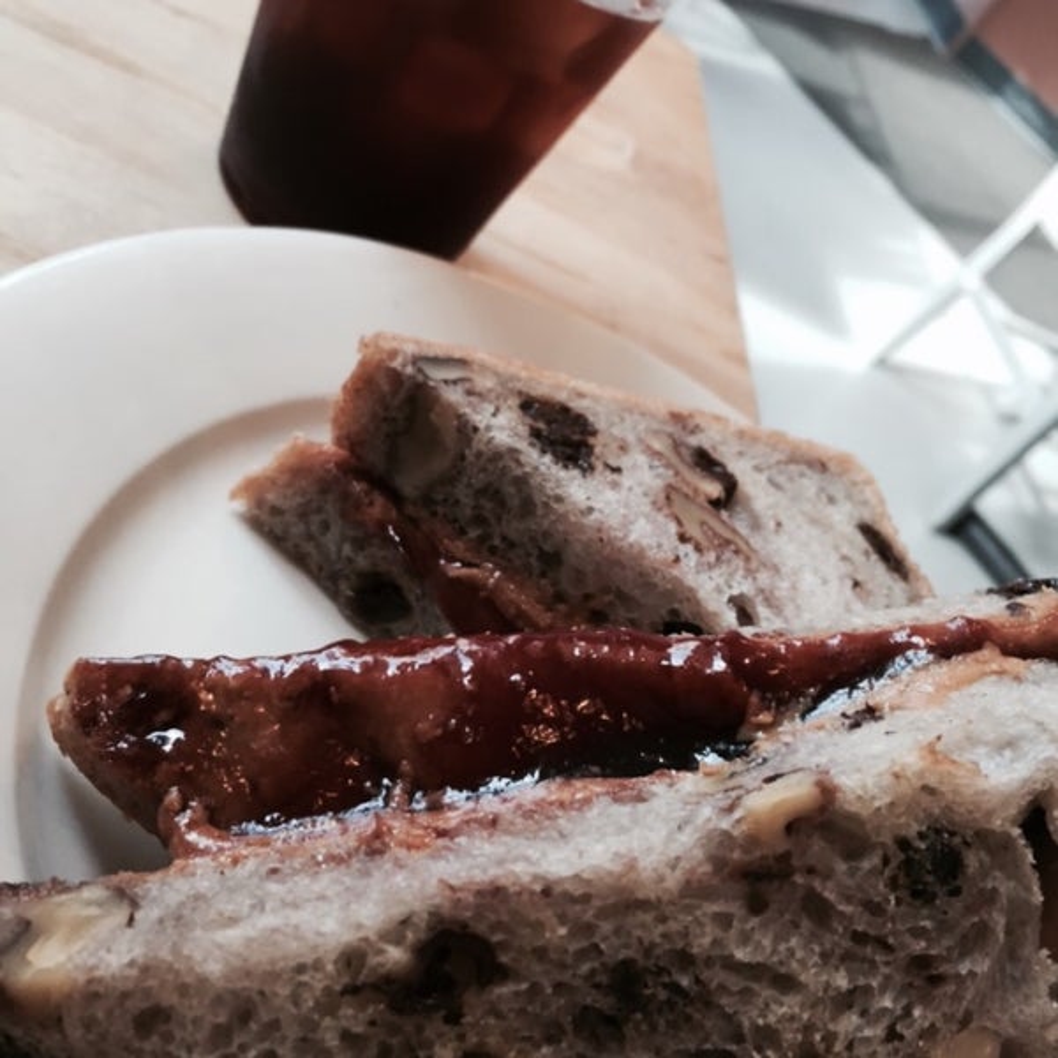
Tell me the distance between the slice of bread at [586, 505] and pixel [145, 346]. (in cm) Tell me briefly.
I get 6.6 centimeters.
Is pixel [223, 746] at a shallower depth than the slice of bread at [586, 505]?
yes
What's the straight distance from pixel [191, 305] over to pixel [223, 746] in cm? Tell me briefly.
Roughly 8.0 centimeters.
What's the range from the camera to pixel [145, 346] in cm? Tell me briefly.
Around 31.0 centimeters.
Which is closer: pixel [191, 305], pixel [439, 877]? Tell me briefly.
Pixel [439, 877] is closer to the camera.
